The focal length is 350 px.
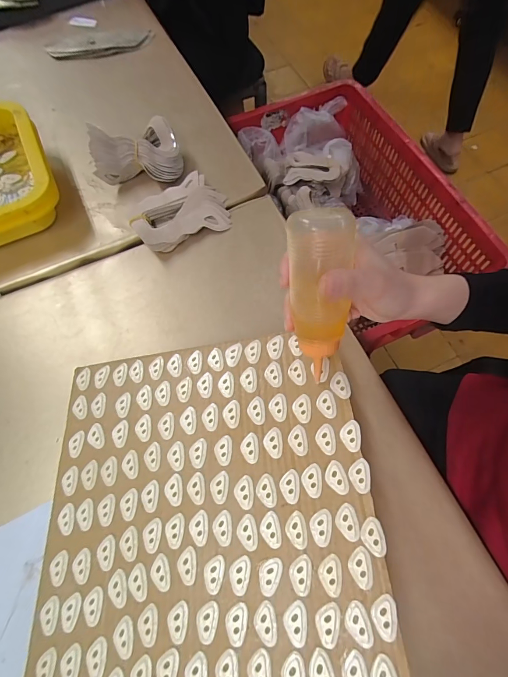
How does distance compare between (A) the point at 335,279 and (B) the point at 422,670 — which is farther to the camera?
(B) the point at 422,670

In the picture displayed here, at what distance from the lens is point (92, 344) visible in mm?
409

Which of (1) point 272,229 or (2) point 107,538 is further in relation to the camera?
(1) point 272,229

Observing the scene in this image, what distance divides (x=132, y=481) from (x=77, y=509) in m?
0.056

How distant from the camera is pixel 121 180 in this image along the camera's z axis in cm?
49.2

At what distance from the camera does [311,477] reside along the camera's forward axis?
294 millimetres

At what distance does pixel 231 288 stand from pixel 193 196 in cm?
13.2

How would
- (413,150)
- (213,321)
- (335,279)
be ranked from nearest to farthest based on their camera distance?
(335,279)
(213,321)
(413,150)

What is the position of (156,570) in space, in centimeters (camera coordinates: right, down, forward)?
(-8.0, 19.0, 28.7)

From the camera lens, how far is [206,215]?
45.4 cm

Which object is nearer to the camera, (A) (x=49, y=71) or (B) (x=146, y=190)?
(B) (x=146, y=190)

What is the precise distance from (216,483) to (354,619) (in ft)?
0.455

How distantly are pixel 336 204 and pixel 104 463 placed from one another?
0.745 meters

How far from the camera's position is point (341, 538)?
270 millimetres

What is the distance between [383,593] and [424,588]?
0.316 feet

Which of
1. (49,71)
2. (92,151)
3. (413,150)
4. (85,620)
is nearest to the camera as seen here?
(85,620)

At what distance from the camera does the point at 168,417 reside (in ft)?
1.131

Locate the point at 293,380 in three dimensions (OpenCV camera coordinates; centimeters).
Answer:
(3.8, 4.0, 33.6)

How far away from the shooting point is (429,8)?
1.526 meters

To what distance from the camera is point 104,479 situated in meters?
0.330

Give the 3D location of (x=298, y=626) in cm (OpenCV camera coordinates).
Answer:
(3.2, 20.7, 25.1)

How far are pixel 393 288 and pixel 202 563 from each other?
0.874 ft

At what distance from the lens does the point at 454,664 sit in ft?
0.961
